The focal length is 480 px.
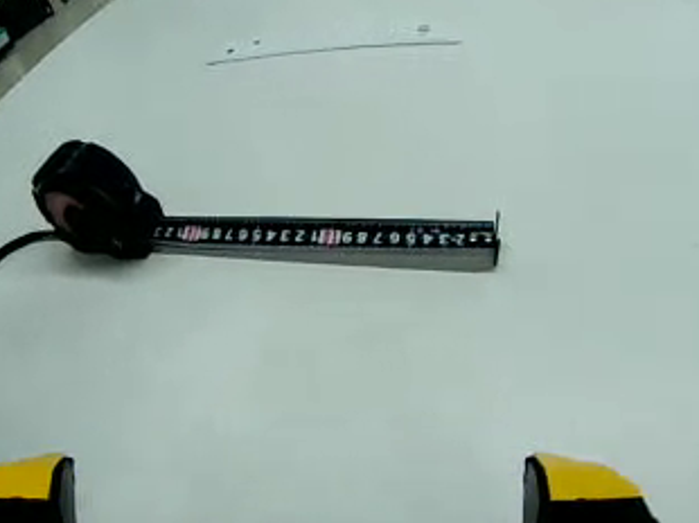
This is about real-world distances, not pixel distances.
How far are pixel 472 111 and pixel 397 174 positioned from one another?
0.10 meters

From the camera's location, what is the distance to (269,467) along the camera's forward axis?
0.22 metres

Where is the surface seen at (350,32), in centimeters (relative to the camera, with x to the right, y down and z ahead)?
(0.5, -26.8, 51.7)

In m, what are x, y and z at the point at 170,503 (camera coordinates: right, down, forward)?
(-0.088, 0.126, 0.210)

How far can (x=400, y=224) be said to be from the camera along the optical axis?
0.29 metres

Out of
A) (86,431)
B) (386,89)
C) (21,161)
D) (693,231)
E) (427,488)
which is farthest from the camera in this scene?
(21,161)

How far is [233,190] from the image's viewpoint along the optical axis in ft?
1.17

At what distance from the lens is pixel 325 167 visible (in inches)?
14.13

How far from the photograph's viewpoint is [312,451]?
224mm

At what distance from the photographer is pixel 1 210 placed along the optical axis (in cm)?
40.4

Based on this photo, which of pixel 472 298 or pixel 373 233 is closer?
pixel 472 298

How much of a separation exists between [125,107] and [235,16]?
0.795 feet

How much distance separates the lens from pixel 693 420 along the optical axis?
197 mm

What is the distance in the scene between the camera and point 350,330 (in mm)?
265

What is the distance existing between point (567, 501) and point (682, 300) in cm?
22.0

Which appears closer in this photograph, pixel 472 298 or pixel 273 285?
pixel 472 298

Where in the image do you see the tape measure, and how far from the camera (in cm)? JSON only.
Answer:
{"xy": [98, 199], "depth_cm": 28.4}

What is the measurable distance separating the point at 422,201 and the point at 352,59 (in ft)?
0.75
